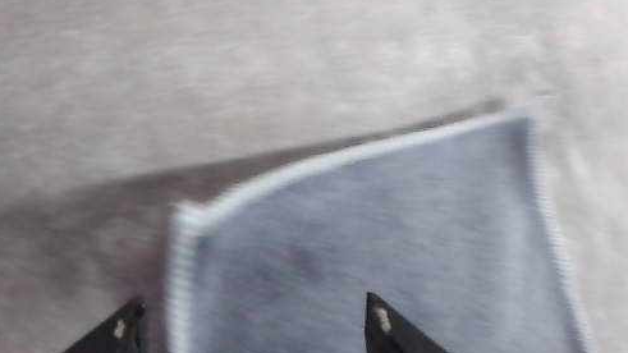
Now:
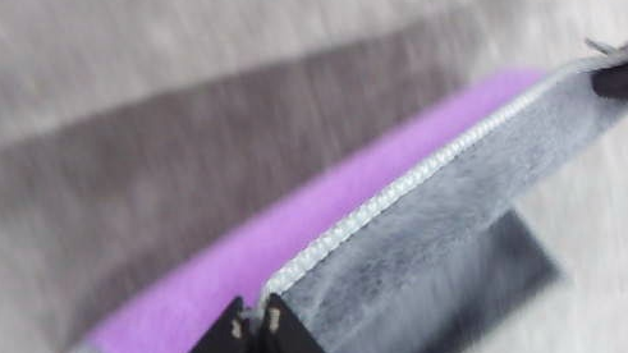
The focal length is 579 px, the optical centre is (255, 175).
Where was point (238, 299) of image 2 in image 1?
on the gripper
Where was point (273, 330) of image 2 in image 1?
on the gripper
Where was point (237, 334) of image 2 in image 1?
on the gripper
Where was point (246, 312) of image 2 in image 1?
on the gripper
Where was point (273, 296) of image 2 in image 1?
on the gripper
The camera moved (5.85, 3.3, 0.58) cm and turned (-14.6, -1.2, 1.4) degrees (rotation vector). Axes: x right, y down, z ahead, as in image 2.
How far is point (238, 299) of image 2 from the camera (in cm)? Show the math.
Match in image 1: it moves with the camera, so can't triangulate
Estimated depth: about 12.3 cm
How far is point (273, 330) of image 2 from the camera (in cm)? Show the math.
Match in image 1: it moves with the camera, so can't triangulate
Estimated depth: about 10.7 cm
